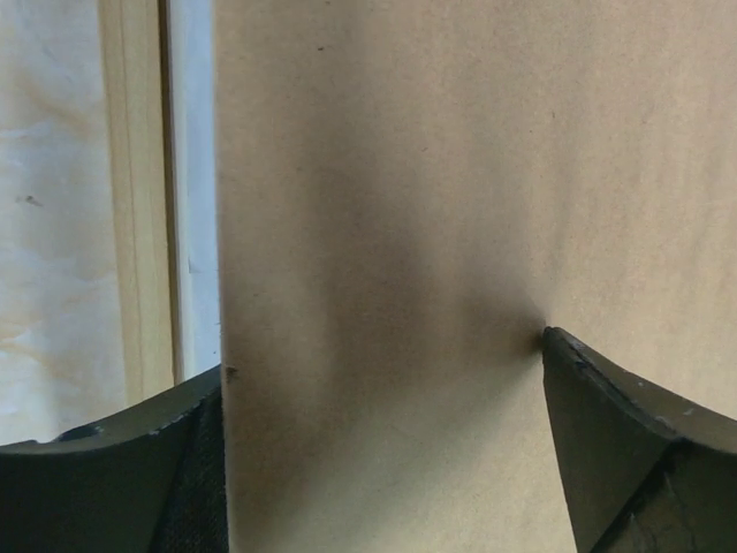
Operator: Where along the depth axis is pixel 673,241, counting from the camera (cm)?
Robot: 18.9 centimetres.
Operator: Tell me the distance from the viewpoint to pixel 430,424. I need it in cm.
Robot: 14.2 centimetres.
Operator: Estimate the distance between the camera and pixel 458,293. I need it in cm.
Robot: 13.4 centimetres.
Operator: More than 28 centimetres between the camera and pixel 553,80? True or false?
Robot: False.
Operator: What distance separates pixel 489,53 from the camera (cm)?
Robot: 11.8 centimetres.
